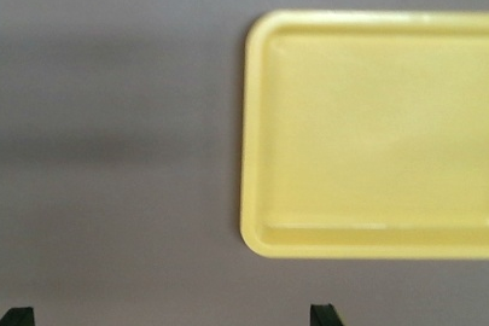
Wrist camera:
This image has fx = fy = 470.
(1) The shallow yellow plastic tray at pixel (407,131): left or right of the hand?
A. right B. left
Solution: A
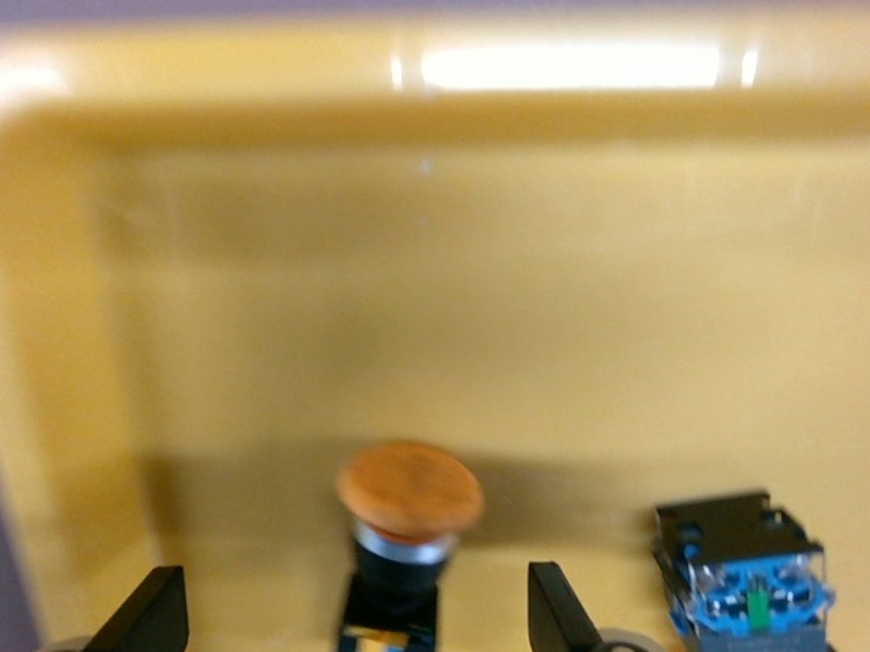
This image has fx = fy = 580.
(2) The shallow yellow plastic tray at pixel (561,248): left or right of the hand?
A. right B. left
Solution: A
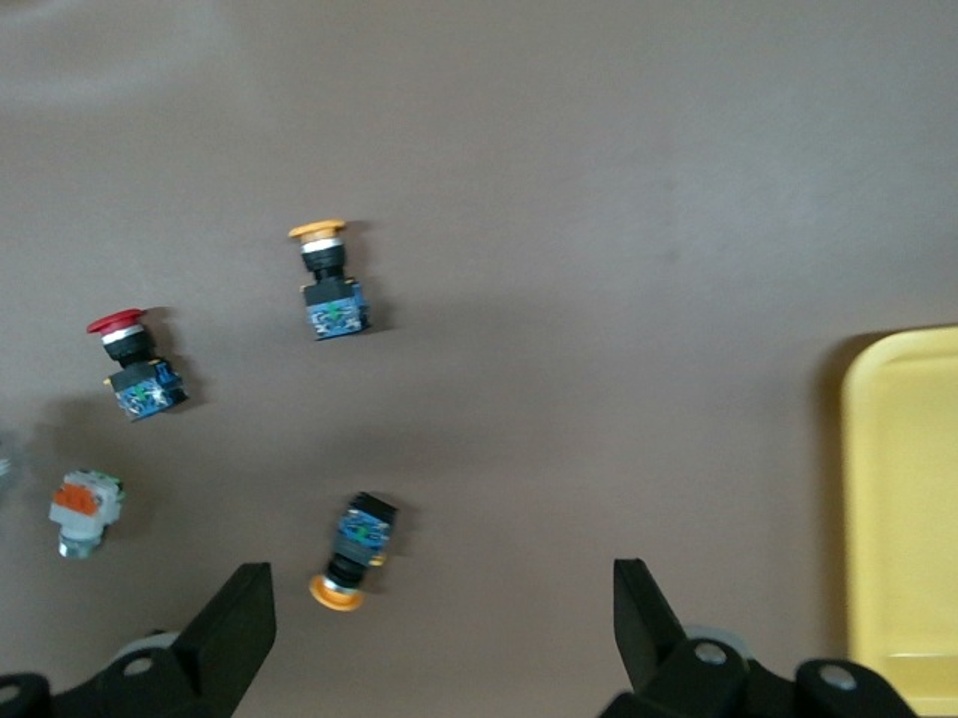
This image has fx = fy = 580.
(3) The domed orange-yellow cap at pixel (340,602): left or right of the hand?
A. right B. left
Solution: B
